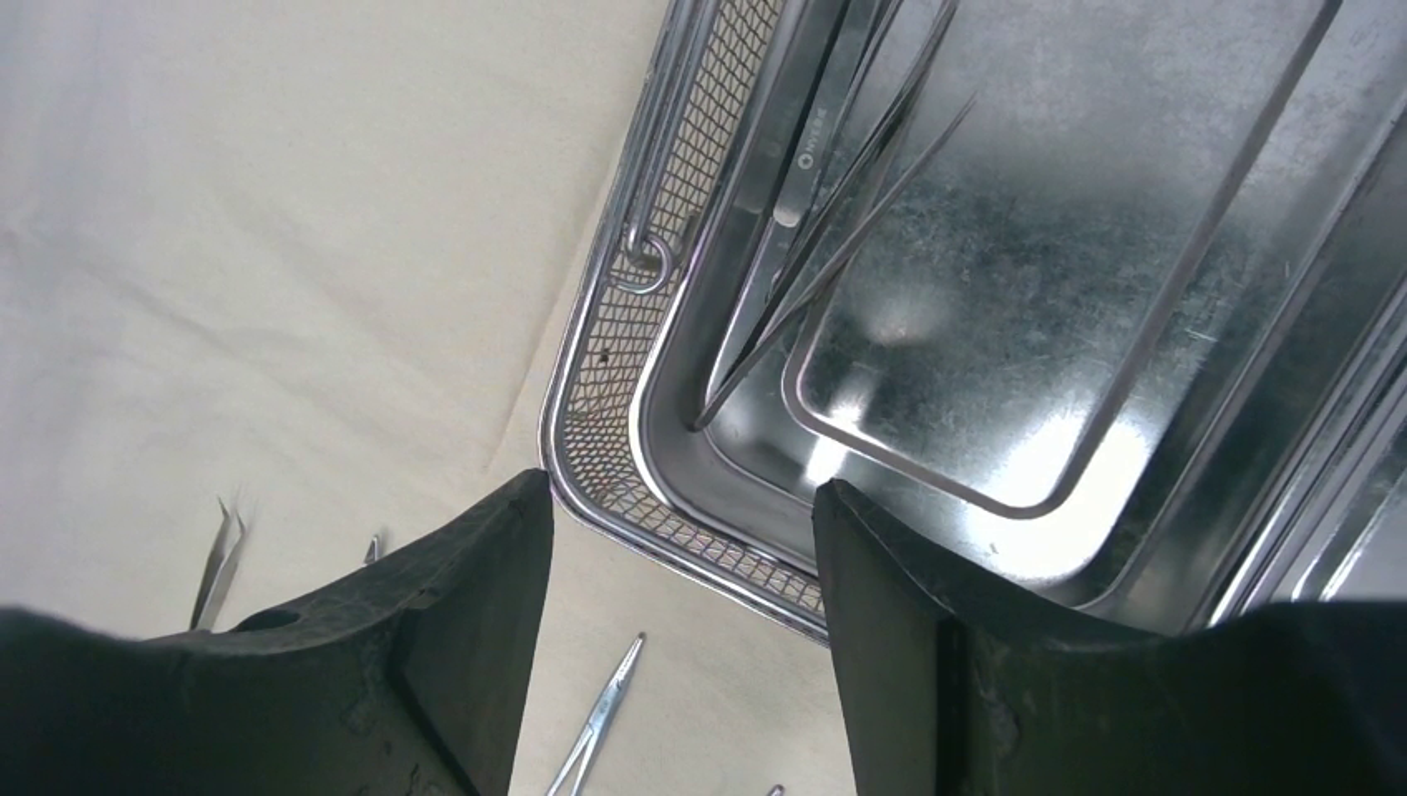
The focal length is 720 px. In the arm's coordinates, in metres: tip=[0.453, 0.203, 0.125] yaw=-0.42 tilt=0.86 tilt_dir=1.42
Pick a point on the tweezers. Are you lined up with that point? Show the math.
Tweezers: pixel (608, 703)
Spot straight below the gripper: (772, 443)
Gap right in the picture ≈ -0.068 m
Gap up in the picture ≈ -0.106 m
Picture right, in the arm's axes = (cos(yaw), sin(yaw)) = (cos(-0.42), sin(-0.42)) = (0.913, -0.408)
Picture up, in the arm's axes = (-sin(yaw), cos(yaw)) = (0.408, 0.913)
Move = gap right × picture right + gap up × picture up = -0.068 × (0.913, -0.408) + (-0.106) × (0.408, 0.913) = (-0.105, -0.069) m
Target = tip + move = (0.453, 0.203) + (-0.105, -0.069) = (0.348, 0.134) m
Distance to move = √((-0.105)² + (-0.069)²) = 0.126 m
Lined up (within 0.02 m)? 0.126 ≥ 0.02, so no
